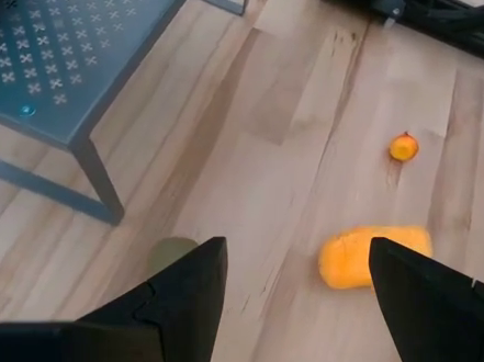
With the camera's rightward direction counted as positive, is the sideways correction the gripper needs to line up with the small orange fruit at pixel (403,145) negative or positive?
positive
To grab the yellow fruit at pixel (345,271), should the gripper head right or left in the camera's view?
right
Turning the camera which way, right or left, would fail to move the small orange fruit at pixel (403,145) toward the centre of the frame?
left
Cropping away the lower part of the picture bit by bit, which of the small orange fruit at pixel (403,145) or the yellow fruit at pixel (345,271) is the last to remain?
the small orange fruit
